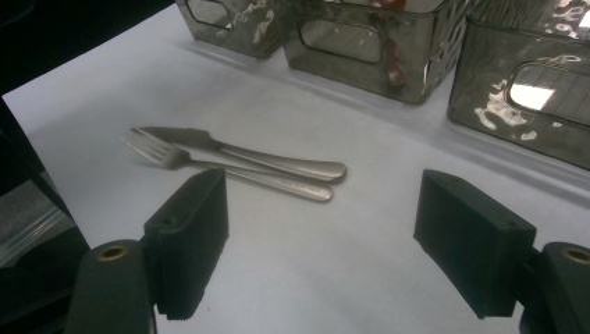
Tell me the distance from the viewpoint to the fork at (256, 178). Answer in cm. Round it. Say it as you would aloud. -> Twenty-three centimetres
whats closer to the camera point (561, 54) or point (445, 95) -> Point (561, 54)
Is it the metal knife at (237, 149) or point (535, 155) that's closer to the camera? -> Point (535, 155)
Say the depth of point (387, 77). Answer in cm. Round it. Say it as you would aloud. -> Twenty-four centimetres
How far into the scene is point (281, 248), counting from the camera? Answer in cm. Round it. Say it as you would aloud. -> Nineteen centimetres
Say the depth of point (212, 88). Answer in cm. Round it. Say it as you would aloud. -> Thirty-three centimetres
